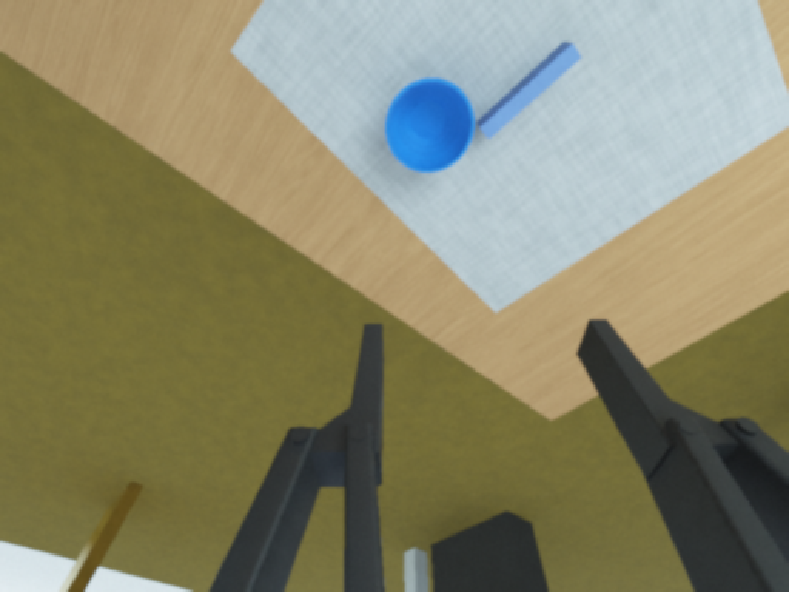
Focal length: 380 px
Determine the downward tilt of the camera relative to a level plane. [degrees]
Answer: 54°
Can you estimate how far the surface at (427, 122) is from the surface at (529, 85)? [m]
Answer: 0.099 m
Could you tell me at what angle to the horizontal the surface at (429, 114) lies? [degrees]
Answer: 0°
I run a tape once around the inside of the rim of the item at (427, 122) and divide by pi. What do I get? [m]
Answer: 0.078 m
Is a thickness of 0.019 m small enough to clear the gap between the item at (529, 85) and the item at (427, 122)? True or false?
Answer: false
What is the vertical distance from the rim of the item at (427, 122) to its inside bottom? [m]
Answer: 0.035 m
